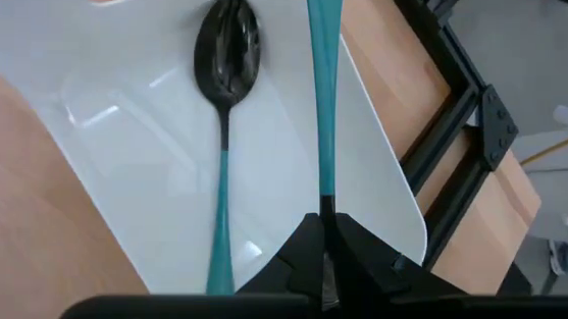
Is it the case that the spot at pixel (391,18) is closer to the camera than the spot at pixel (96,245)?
Nope
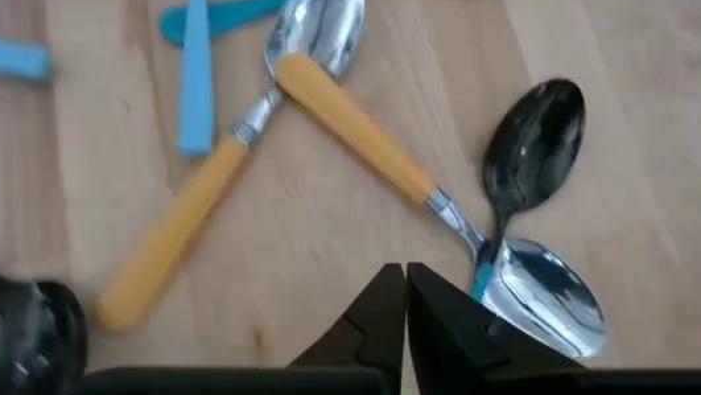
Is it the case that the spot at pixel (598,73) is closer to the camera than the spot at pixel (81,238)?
Nope
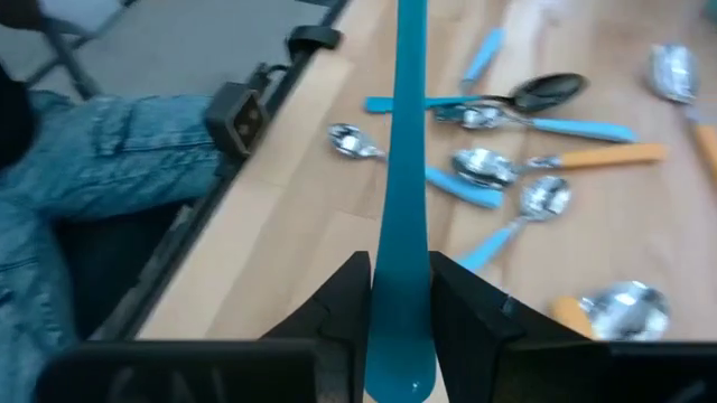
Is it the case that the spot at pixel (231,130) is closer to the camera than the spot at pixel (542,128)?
Yep
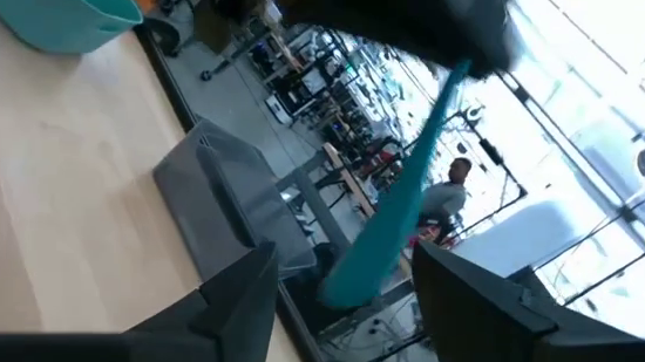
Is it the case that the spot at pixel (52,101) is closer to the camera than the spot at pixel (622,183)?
Yep
